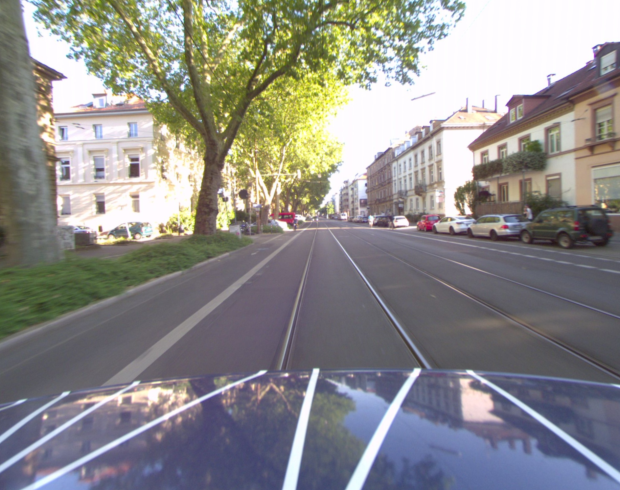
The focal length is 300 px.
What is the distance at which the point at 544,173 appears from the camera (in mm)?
20465

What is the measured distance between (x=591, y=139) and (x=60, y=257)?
982 inches

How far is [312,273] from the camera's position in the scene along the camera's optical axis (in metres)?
8.85

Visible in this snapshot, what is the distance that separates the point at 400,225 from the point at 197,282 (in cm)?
3172

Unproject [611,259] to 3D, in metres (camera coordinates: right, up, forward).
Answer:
(10.59, -0.47, 10.32)

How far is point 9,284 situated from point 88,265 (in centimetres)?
142

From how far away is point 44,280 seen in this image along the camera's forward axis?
19.3 feet

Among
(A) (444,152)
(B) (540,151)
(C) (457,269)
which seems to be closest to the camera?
(C) (457,269)

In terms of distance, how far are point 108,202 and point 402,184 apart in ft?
146

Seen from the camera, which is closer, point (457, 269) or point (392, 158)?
point (457, 269)

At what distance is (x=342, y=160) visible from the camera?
1915 inches

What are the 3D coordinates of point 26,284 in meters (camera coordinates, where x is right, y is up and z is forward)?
(-5.23, -0.70, 5.74)

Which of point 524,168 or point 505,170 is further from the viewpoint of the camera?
point 505,170

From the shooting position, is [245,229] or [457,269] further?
[245,229]

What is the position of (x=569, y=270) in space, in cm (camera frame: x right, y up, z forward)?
(753, -72, 860)

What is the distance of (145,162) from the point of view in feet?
97.3

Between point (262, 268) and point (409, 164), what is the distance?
45.5 m

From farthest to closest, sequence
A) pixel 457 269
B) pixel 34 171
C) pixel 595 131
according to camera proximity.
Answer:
pixel 595 131, pixel 457 269, pixel 34 171

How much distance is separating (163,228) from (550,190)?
3356cm

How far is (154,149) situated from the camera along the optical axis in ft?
96.8

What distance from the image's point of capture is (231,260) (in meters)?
12.6

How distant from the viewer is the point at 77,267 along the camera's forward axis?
21.5 feet

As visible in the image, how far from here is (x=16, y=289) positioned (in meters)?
5.41
